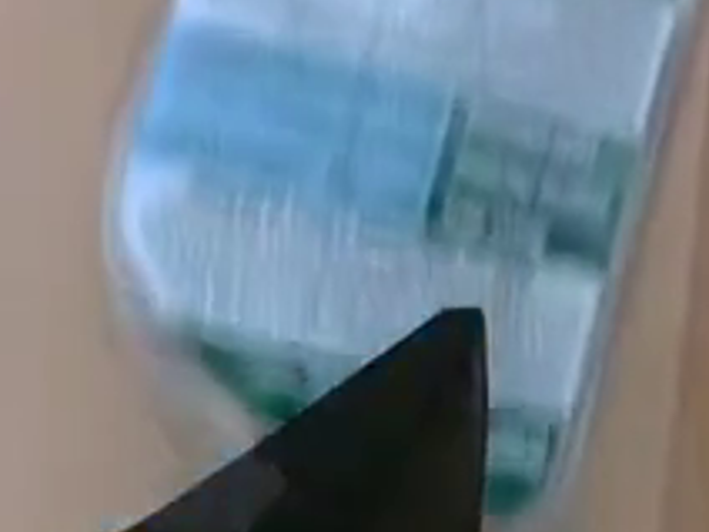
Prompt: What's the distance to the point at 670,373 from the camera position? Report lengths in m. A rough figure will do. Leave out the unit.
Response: 0.24

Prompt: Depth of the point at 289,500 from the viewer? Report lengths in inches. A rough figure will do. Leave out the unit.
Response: 3

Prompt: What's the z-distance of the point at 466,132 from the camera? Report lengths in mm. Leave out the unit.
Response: 194

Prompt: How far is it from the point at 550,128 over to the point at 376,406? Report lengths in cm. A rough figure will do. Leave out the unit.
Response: 12

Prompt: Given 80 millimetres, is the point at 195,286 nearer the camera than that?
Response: no

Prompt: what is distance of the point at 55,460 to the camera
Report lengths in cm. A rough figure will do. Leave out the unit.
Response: 25

